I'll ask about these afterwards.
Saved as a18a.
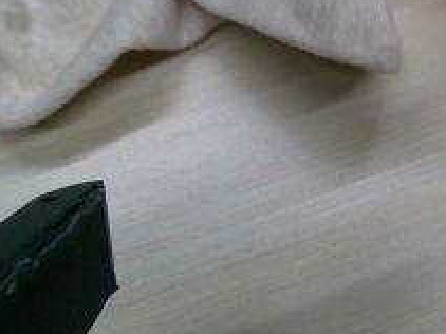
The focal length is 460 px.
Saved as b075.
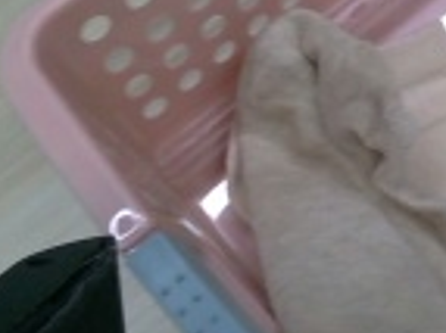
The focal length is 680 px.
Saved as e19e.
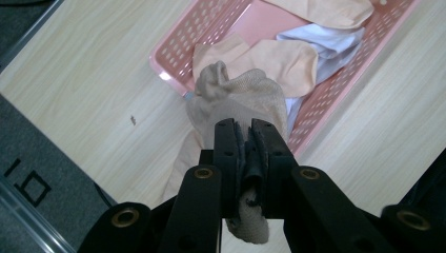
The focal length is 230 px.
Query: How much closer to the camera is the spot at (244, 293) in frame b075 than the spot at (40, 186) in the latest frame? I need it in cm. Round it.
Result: 79 cm
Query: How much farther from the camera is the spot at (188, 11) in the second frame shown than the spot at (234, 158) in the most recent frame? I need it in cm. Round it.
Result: 13 cm
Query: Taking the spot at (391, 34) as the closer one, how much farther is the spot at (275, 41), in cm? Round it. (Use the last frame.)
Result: 7 cm
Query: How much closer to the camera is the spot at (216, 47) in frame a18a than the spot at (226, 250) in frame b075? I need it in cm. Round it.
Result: 7 cm
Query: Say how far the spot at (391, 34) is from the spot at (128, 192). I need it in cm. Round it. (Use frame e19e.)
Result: 41 cm
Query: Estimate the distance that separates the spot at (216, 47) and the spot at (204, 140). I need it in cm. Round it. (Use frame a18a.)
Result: 4 cm
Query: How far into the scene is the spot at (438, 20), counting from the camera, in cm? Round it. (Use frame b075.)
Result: 25 cm
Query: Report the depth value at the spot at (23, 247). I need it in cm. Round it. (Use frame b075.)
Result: 26 cm
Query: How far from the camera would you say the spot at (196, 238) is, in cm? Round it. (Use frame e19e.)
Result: 5 cm
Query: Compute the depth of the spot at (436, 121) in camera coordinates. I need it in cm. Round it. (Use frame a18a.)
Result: 14 cm
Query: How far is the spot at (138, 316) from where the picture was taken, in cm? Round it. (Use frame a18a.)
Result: 13 cm
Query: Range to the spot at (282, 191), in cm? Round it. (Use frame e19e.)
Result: 8 cm
